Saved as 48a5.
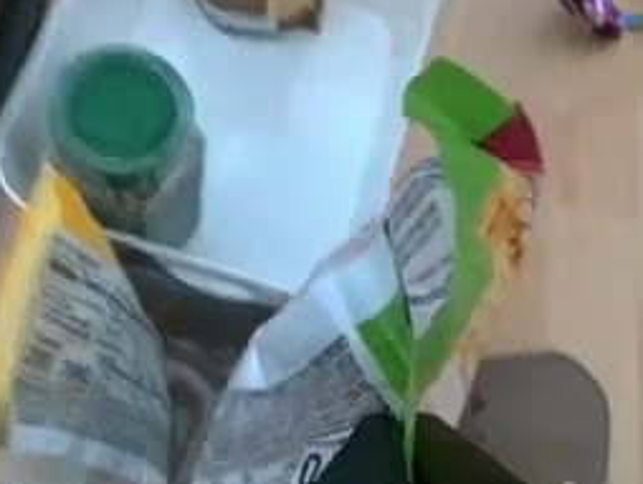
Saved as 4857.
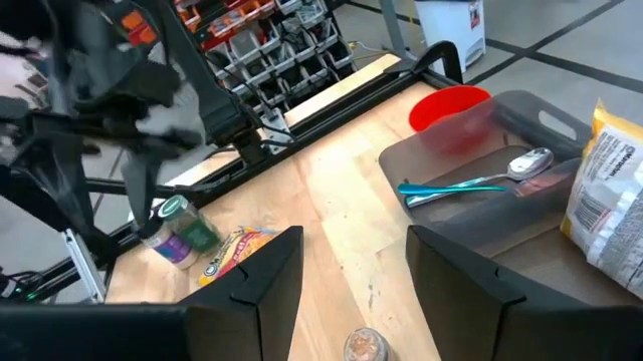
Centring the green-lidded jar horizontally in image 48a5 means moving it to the right.
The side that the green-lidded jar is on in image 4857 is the left.
